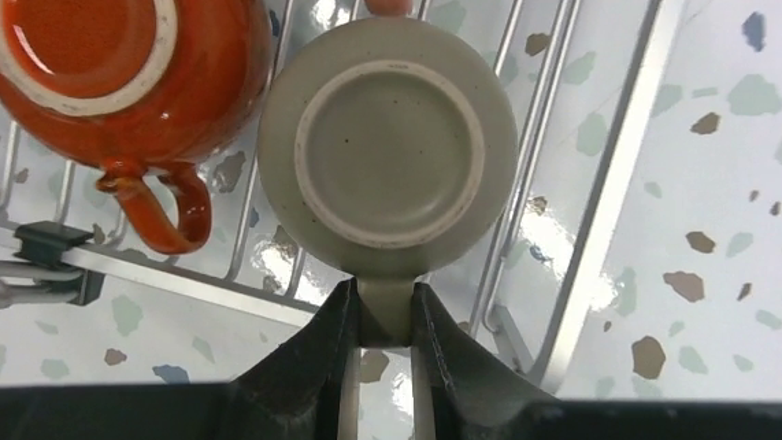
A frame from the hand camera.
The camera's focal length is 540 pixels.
Q1. The beige cup near (388, 143) less wide than 14cm?
A. Yes
B. No
A1. A

Q2. I'd like the distance from the camera to the beige cup near (388, 143).
A. 6.2cm
B. 1.8cm
C. 3.4cm
D. 11.5cm
A2. D

Q3. Camera distance of the orange-red cup near (114, 23)?
A. 13.7cm
B. 6.6cm
C. 3.2cm
A3. A

